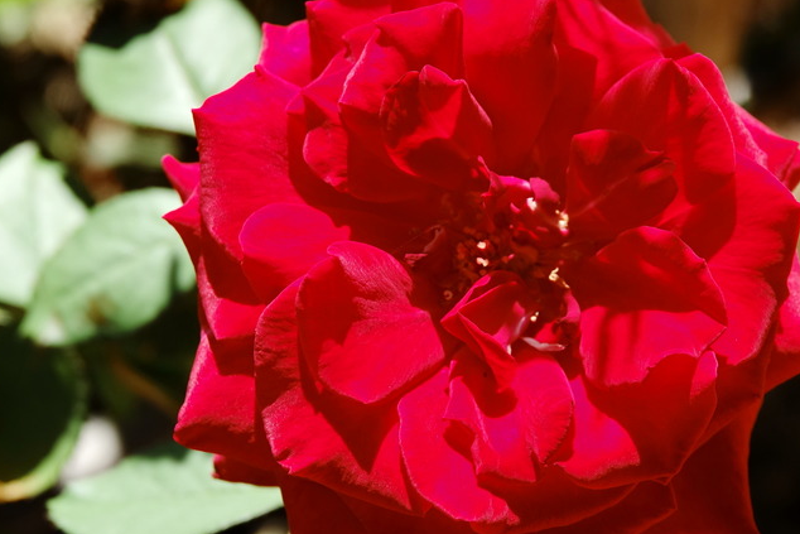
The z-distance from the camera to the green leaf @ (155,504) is 21.1 centimeters.
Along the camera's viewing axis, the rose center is 18.6 centimeters out.
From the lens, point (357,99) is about 16.9 centimeters away.
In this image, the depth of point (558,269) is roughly 18.8 centimeters.
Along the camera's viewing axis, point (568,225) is 18.4 centimeters out.
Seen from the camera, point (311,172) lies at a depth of 17.6 centimeters.
